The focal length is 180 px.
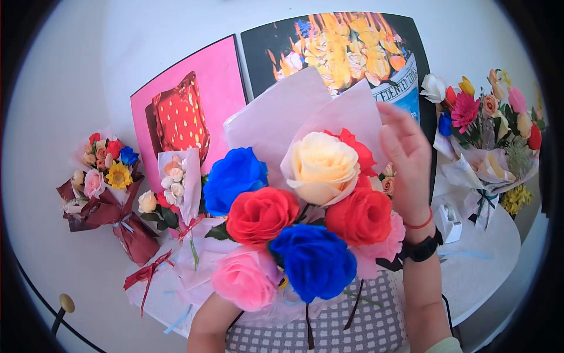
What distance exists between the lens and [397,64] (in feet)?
0.966

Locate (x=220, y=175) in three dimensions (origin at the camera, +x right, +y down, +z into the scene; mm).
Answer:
(-49, 2, 147)

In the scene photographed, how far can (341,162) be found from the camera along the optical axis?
127 millimetres

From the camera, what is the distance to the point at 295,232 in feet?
0.372

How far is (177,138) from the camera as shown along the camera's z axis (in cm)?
44.9

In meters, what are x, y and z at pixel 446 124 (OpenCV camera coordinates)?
(0.389, -0.112, 0.269)

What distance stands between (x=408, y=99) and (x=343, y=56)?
0.606 feet

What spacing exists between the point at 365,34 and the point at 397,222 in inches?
15.90

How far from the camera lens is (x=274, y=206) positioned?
0.134 m

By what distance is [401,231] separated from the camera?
0.449ft

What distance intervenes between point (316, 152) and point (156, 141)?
53.0 cm

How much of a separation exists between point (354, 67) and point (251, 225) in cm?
38.2

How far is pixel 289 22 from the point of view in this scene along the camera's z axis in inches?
12.19

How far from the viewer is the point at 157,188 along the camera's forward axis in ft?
1.627

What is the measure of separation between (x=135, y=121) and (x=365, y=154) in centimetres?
65.7

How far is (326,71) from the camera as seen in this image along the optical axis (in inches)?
13.37

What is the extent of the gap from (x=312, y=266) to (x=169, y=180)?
0.423m

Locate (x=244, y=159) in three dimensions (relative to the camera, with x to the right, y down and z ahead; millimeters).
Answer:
(-28, -10, 147)
